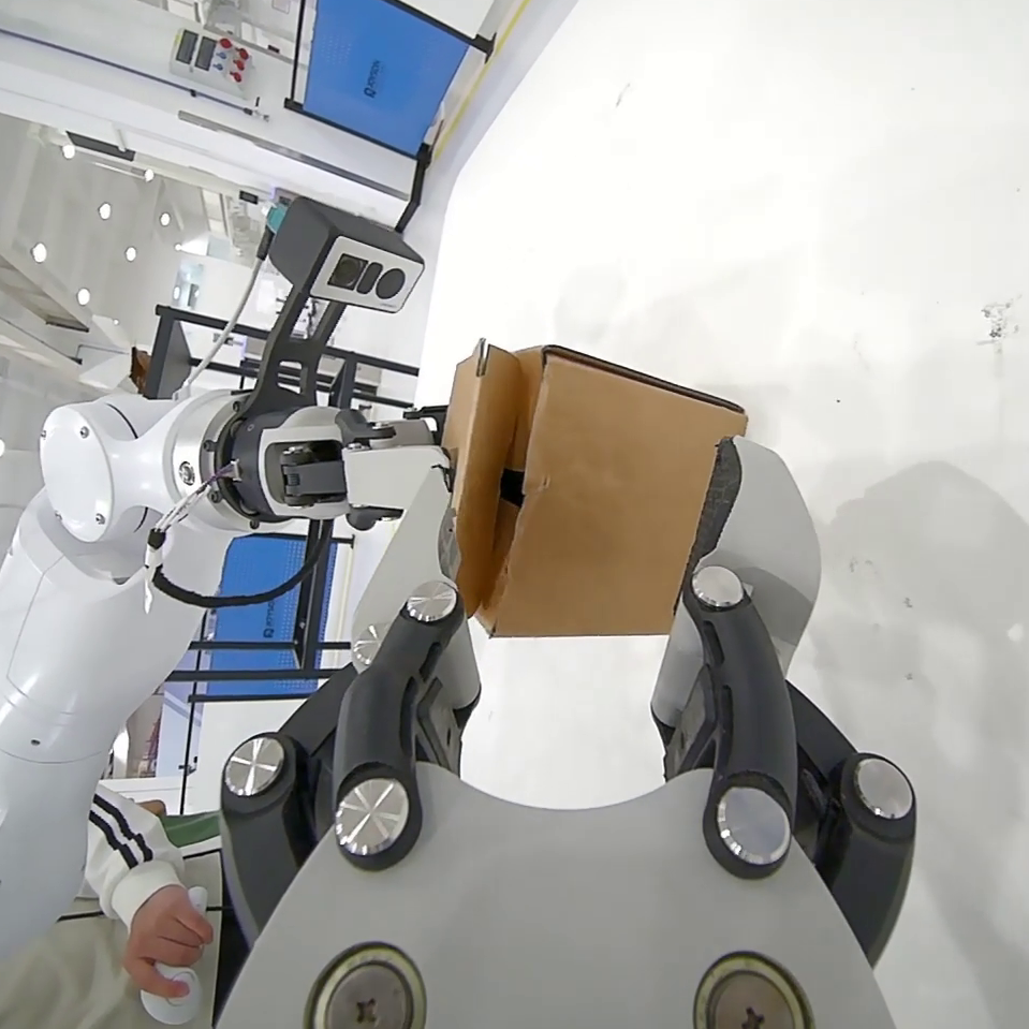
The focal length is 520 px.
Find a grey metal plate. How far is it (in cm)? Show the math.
Position in the image: (584, 928)
Edge pixels: (279, 907), (836, 907)
Size in the image = 836 - 279 = 557 px
Actual size ≈ 5.6 cm
Depth = focal length × actual size / size in the image = 520 × 5.6 / 557 = 5.2 cm
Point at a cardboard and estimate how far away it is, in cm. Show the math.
Position in the image: (603, 456)
Edge pixels: (523, 635), (612, 365)
Size in the image = √((612 - 523)² + (635 - 365)²) = 284 px
Actual size ≈ 8.1 cm
Depth = focal length × actual size / size in the image = 520 × 8.1 / 284 = 14.8 cm
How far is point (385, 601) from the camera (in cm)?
9.3
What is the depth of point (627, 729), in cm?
20.9
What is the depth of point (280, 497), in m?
0.220
